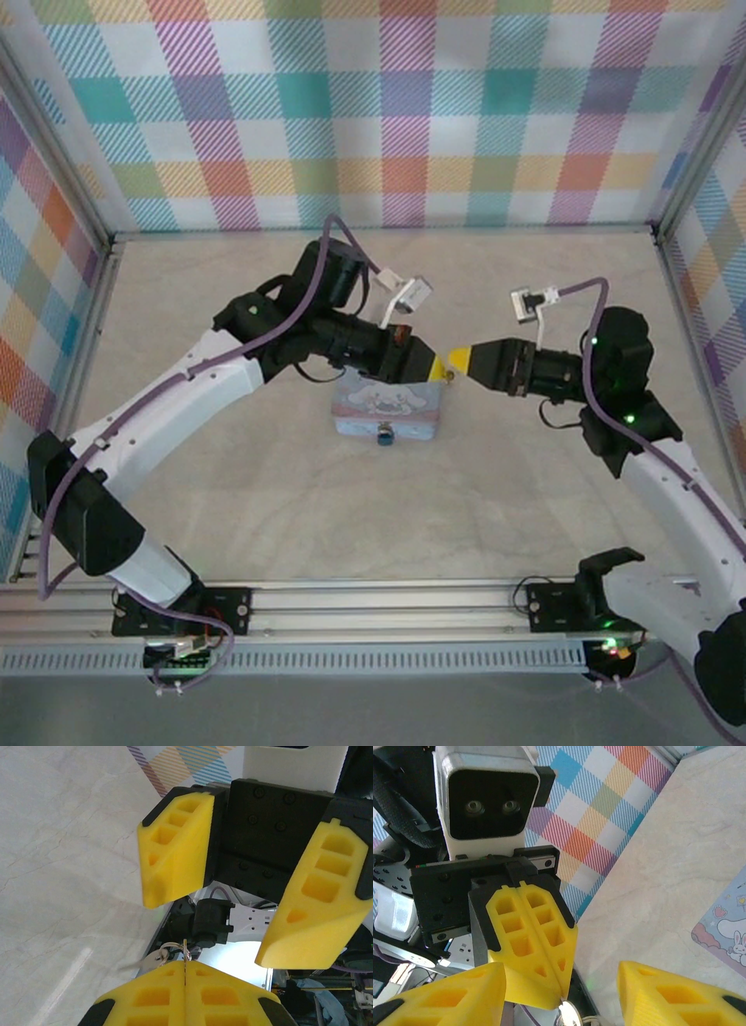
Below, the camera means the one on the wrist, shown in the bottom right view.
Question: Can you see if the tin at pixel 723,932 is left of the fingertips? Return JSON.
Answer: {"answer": false}

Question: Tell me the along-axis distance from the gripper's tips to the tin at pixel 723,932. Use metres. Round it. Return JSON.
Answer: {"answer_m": 0.16}

